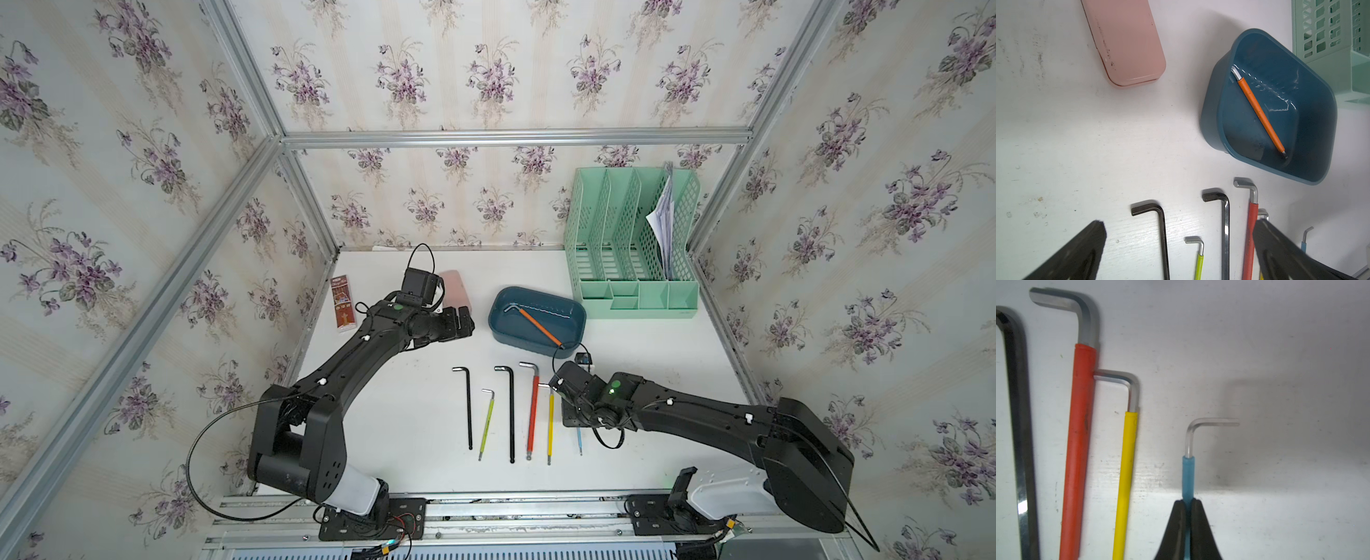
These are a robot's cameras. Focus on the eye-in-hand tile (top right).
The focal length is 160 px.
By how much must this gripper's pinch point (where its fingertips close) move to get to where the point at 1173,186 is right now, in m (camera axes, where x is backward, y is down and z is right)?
(-0.132, 0.013, -0.013)

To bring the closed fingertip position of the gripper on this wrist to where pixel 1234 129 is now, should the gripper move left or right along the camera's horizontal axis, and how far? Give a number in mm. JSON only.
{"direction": "right", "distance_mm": 88}

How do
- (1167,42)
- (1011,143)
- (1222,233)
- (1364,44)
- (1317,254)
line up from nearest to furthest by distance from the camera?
(1011,143) < (1167,42) < (1222,233) < (1364,44) < (1317,254)

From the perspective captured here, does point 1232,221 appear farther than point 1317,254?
No

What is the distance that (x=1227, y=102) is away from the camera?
26.1cm

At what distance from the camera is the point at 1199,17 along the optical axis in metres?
0.245

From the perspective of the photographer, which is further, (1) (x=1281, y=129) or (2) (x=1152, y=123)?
(1) (x=1281, y=129)

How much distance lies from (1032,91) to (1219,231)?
0.306 metres

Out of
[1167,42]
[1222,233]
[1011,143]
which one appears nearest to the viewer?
[1011,143]

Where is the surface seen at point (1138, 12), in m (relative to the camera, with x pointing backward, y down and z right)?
(-0.179, -0.138, -0.051)

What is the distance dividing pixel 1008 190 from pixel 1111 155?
100mm

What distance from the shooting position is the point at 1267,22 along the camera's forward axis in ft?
1.004

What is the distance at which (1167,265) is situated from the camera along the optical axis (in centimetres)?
22.1

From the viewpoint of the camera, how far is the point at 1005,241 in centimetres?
15.5

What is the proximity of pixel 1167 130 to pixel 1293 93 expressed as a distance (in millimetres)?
258

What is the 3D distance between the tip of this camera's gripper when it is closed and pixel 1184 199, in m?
0.143

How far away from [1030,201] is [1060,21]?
0.614ft

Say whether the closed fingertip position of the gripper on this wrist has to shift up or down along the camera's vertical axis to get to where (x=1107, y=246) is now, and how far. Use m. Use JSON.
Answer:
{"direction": "down", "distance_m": 0.074}

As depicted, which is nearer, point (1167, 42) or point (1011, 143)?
point (1011, 143)

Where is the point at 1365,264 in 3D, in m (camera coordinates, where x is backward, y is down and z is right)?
(-0.477, 0.342, 0.538)

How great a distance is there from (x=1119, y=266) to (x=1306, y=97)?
1.307 ft

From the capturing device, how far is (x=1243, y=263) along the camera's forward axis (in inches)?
11.15

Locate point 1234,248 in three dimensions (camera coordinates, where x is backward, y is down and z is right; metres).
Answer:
(-0.274, 0.175, 0.088)

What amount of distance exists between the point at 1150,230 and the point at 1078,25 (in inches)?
10.05

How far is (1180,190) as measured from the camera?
23.2 cm

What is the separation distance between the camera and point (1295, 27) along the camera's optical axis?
0.338 meters

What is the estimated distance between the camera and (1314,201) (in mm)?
369
